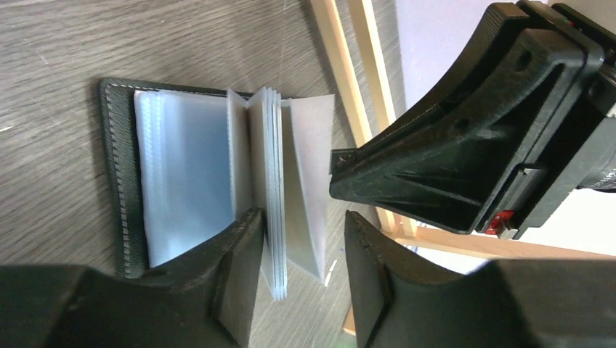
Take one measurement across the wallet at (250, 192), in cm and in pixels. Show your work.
Real size ~ 9.4 cm
Edge pixels: (111, 183), (327, 197)
Size in pixels = sqrt((327 - 111)**2 + (197 - 183)**2) = 216 px
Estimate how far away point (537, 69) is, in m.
0.107
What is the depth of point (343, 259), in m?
0.312
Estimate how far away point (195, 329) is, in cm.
6.0
